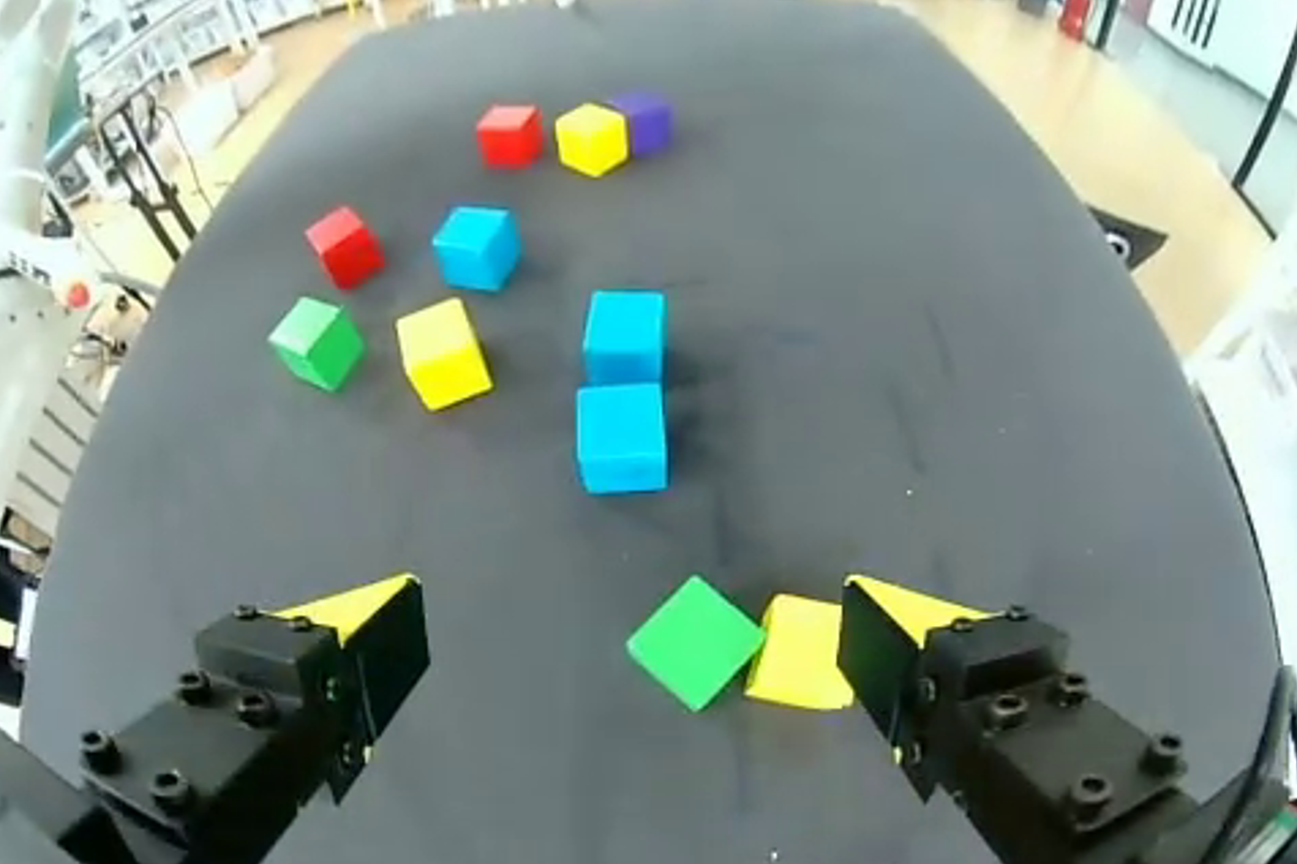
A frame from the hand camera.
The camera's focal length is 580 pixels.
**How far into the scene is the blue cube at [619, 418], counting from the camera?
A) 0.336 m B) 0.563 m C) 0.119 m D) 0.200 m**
D)

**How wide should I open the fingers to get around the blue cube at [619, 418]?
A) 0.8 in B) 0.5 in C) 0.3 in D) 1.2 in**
D)

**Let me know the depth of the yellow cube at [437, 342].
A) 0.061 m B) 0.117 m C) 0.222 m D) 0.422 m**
C)

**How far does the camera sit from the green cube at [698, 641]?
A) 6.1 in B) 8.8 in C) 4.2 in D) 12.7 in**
A)

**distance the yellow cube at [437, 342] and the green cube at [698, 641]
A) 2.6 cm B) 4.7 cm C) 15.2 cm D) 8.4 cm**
C)

